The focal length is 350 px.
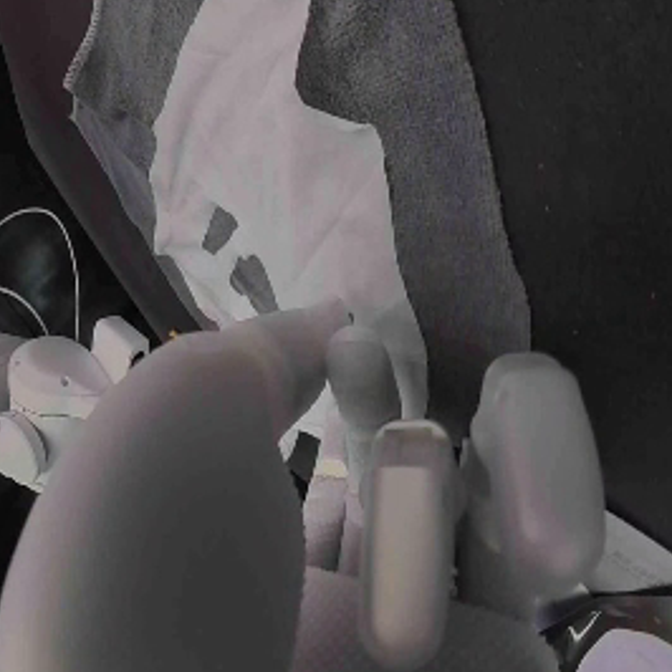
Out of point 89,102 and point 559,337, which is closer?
point 559,337

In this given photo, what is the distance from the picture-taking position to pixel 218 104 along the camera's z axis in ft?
0.416

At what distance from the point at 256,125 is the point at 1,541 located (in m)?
1.491

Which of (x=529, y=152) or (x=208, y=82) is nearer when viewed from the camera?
(x=529, y=152)

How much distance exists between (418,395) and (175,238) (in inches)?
7.38

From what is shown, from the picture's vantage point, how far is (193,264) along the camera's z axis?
0.762 feet

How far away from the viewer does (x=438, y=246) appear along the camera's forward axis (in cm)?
10.4

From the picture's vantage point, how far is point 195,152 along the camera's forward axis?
0.508ft

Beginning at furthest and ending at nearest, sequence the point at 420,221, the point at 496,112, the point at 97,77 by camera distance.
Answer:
the point at 97,77 → the point at 420,221 → the point at 496,112

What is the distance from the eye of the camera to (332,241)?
0.133 meters

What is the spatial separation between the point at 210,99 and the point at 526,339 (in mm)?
136

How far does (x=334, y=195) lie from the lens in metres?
0.119

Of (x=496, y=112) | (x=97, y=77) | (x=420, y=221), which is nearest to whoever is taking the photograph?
(x=496, y=112)

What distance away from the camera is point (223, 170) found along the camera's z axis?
0.496ft

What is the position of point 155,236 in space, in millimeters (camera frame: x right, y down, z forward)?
(-141, -69, 248)

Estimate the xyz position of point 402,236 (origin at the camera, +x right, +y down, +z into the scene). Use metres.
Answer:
(0.022, -0.026, 0.110)

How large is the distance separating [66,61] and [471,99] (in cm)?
30.3

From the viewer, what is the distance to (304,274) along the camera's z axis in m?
0.158

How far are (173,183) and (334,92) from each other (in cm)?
13.3

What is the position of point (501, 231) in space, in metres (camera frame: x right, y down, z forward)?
(0.045, -0.023, 0.088)

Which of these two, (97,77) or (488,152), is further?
(97,77)

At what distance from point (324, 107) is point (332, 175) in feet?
0.064

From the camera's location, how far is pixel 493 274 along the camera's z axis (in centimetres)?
9.6
